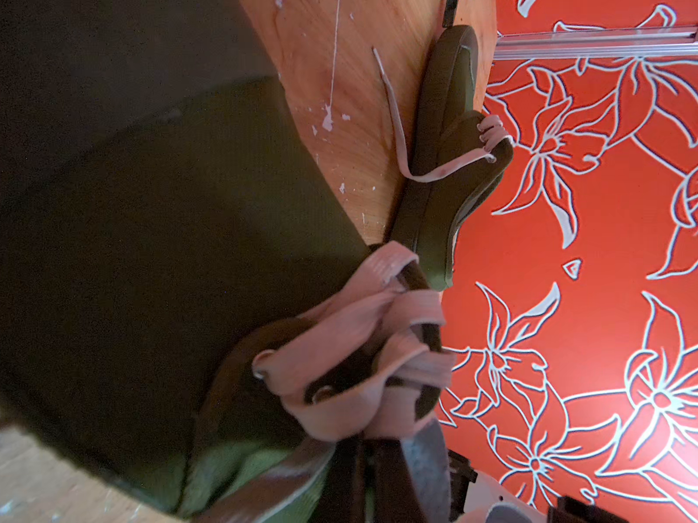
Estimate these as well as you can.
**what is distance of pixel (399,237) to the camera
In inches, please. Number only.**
11.0

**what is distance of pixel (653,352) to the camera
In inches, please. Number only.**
21.7

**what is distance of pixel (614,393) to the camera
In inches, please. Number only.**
23.1

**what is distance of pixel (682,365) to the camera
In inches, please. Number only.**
20.9

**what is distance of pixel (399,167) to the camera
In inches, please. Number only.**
10.1

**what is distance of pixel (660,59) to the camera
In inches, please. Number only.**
20.8

